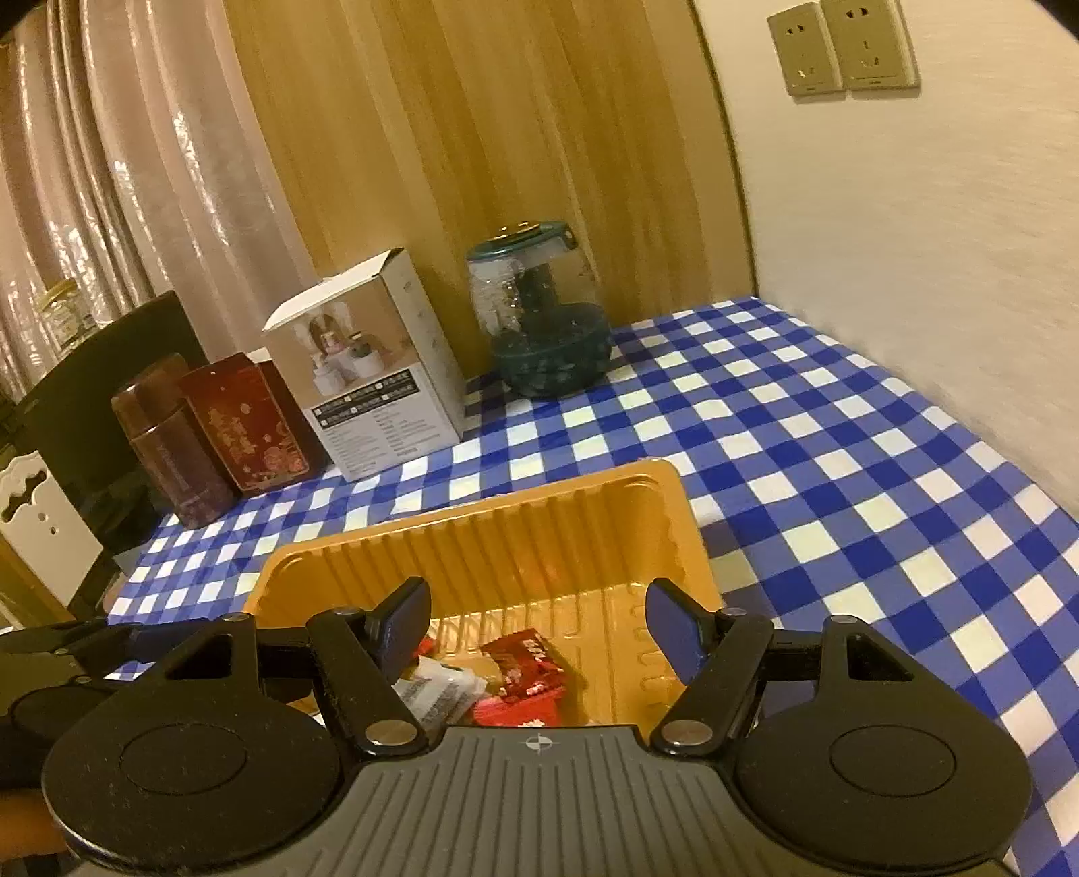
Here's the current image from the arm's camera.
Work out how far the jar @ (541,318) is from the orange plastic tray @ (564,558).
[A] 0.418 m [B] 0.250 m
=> B
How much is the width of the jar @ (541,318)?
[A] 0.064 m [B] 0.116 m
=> B
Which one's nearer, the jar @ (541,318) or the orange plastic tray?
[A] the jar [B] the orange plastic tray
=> B
